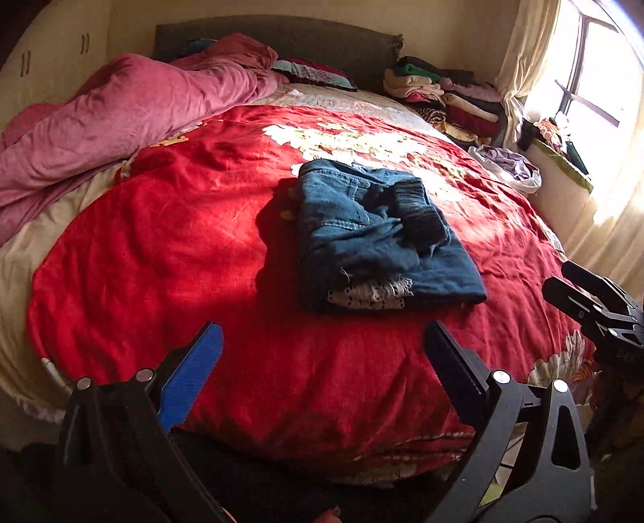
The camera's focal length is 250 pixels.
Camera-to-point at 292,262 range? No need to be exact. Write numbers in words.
nine inches
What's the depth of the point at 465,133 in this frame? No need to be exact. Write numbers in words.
fifty-eight inches
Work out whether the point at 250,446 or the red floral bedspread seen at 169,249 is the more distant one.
the red floral bedspread seen at 169,249
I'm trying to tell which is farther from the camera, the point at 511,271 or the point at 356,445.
the point at 511,271
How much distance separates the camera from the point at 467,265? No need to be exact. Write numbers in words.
nine inches
